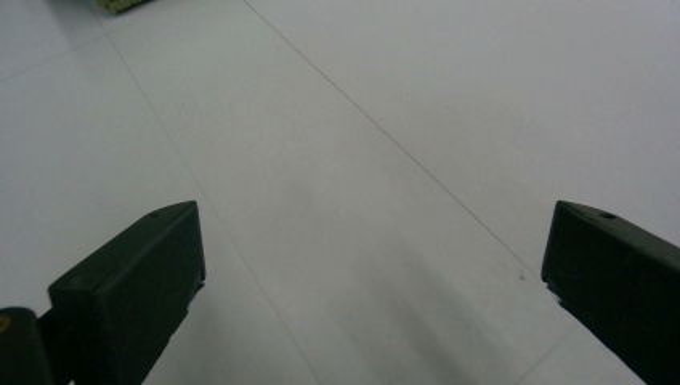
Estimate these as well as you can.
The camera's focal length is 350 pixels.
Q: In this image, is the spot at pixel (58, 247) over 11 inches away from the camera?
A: no
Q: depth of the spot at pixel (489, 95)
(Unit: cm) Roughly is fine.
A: Close to 19 centimetres.
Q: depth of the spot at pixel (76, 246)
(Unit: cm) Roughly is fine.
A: About 16 centimetres from the camera.
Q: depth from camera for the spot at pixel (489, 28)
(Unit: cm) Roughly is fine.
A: Depth: 21 centimetres.
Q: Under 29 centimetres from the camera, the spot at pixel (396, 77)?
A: yes
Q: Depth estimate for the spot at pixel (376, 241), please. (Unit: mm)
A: It's about 152 millimetres away.
